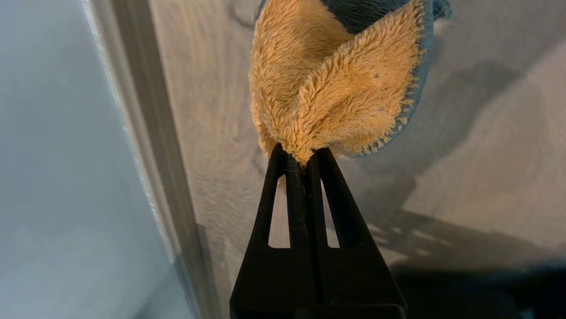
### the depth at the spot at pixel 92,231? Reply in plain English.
The spot at pixel 92,231 appears at a camera distance of 35 cm.

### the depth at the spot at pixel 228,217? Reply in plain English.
The spot at pixel 228,217 appears at a camera distance of 57 cm.

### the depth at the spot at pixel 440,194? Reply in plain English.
The spot at pixel 440,194 appears at a camera distance of 43 cm.

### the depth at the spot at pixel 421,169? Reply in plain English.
The spot at pixel 421,169 appears at a camera distance of 41 cm.

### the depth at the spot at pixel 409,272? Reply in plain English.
The spot at pixel 409,272 appears at a camera distance of 56 cm.

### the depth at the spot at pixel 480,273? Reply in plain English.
The spot at pixel 480,273 appears at a camera distance of 52 cm.

